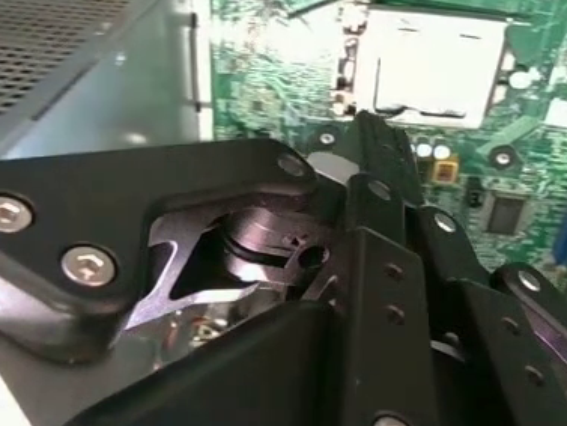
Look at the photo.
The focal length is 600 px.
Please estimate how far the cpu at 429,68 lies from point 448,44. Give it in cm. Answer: 1.2 centimetres
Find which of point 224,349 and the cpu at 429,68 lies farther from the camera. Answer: the cpu at 429,68
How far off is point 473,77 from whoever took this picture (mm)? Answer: 223 millimetres
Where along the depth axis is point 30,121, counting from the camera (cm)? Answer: 13.2 centimetres
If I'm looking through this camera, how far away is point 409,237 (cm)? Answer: 12.3 centimetres
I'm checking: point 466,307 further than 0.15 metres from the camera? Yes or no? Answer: no
